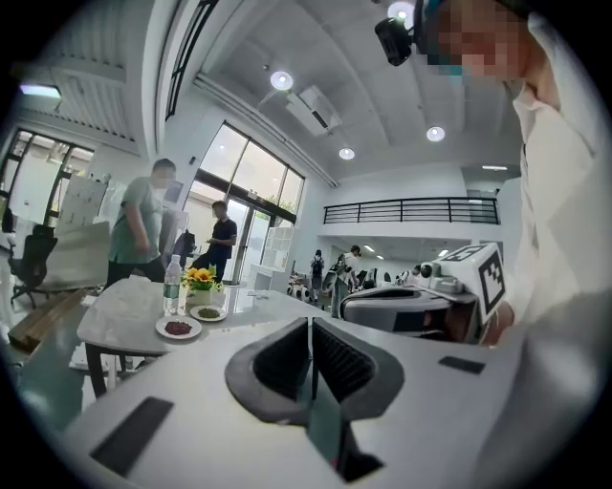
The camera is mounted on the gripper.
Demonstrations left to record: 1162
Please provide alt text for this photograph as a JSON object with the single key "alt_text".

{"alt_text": "Fisheye view over a gripper of a bright, high-ceilinged room with people standing, a table holding flowers, a bottle and two plates, and a railed upper level."}

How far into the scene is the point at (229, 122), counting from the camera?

3.01 m.

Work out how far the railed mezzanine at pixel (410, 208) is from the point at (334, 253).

3.86 m.

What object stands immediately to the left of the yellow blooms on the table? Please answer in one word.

Bottle

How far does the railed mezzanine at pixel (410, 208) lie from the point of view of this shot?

4.07 m.

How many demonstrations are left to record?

1162 demonstrations

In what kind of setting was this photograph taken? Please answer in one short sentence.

It was taken inside a bright, high-ceilinged workspace with large windows.

